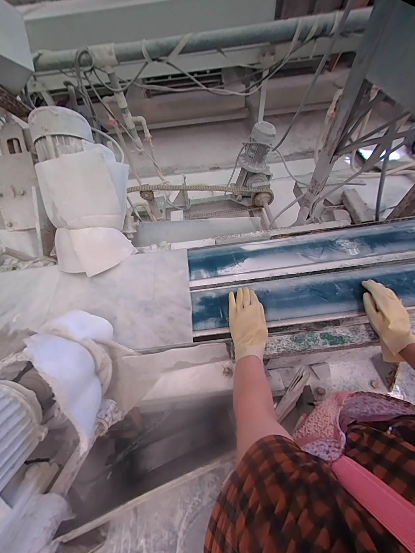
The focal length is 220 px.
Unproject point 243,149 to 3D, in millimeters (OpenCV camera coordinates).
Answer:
(235, -834, 1439)

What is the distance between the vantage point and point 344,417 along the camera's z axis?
29.6 centimetres

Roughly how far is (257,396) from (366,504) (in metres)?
0.173

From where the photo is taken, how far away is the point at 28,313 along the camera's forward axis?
2.002 ft

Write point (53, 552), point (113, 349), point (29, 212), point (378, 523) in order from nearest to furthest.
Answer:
point (378, 523), point (53, 552), point (113, 349), point (29, 212)

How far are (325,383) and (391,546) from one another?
768mm

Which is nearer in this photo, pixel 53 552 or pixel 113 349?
pixel 53 552

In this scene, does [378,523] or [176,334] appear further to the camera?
[176,334]

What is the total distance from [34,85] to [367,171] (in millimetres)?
3045

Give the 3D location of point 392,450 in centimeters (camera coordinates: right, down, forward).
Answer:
(14.8, 14.0, 17.5)

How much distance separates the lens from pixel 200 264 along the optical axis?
67.0 cm

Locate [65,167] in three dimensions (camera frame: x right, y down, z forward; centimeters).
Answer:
(-35.4, -27.1, 54.5)

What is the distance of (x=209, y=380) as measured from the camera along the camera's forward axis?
21.44 inches

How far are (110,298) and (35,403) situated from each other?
30.5cm

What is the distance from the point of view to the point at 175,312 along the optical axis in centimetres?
58.0

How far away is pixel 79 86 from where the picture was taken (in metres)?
1.319

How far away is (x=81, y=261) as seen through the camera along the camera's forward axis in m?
0.621

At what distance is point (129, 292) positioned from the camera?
62.7 cm

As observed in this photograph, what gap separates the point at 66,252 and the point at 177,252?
325 mm

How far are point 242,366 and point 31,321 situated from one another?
0.586 metres

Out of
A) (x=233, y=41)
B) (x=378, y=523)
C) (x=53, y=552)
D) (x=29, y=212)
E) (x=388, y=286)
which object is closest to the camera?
(x=378, y=523)

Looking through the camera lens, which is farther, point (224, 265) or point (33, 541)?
point (224, 265)

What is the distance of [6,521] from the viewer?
0.884 feet
